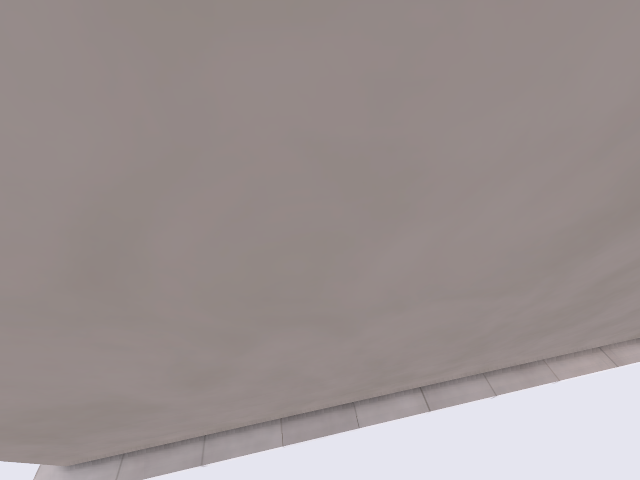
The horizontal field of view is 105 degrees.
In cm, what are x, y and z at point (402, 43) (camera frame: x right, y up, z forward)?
(6.4, 15.2, 19.1)

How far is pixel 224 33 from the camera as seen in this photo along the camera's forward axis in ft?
0.55

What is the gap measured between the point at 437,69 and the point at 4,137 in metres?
0.35

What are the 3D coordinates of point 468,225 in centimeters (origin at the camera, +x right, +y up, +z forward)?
(21.7, 2.1, 36.1)

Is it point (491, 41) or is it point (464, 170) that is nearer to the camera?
point (491, 41)

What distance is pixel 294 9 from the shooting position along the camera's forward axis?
0.17 m

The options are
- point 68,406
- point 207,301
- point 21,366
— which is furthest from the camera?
point 68,406

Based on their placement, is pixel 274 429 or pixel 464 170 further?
pixel 274 429

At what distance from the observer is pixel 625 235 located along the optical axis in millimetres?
466

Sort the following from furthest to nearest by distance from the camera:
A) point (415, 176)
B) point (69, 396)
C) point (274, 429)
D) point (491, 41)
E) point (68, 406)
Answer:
point (274, 429)
point (68, 406)
point (69, 396)
point (415, 176)
point (491, 41)

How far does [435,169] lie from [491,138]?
0.06m

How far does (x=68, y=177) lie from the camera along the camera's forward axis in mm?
215

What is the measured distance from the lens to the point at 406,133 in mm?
244

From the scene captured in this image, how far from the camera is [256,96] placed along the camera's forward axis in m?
0.20

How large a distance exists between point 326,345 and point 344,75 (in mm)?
531

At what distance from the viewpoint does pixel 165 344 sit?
1.441ft

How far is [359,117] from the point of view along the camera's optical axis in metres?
0.23

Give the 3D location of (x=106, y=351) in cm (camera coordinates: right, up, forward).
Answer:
(-36.4, -19.0, 42.0)

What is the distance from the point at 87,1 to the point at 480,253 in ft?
1.71

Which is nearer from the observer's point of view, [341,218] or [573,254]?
[341,218]

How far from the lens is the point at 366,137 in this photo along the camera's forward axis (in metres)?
0.24

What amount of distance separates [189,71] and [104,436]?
42.18 inches

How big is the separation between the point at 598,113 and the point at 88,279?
614mm
